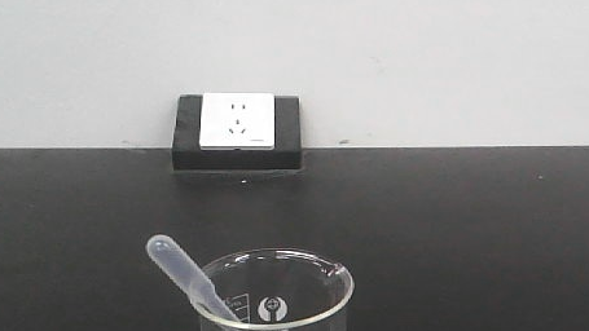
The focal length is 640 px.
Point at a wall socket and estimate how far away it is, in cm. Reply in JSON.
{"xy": [237, 120], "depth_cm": 76.8}
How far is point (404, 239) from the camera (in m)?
0.58
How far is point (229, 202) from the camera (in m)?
0.66
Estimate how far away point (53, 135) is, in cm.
79.7
